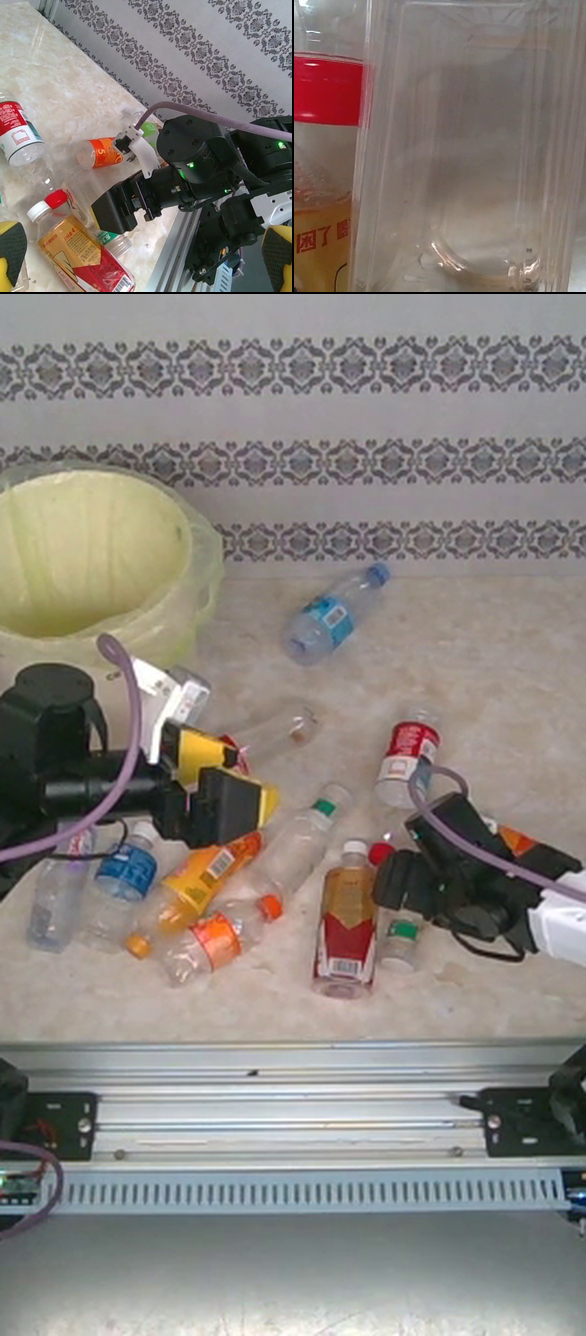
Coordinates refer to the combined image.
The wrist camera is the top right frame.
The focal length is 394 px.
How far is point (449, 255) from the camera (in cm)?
15.0
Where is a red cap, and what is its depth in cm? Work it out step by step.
Location: (320, 89)
Edges: (315, 122), (320, 55)
Span in pixels = √((320 − 315)² + (122 − 55)²) = 67 px
Physical span ≈ 2.0 cm
Distance from the camera = focal length × physical span ÷ span in pixels = 394 × 2.0 ÷ 67 = 11.8 cm
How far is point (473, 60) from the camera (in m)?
0.142
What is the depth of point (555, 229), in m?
0.139
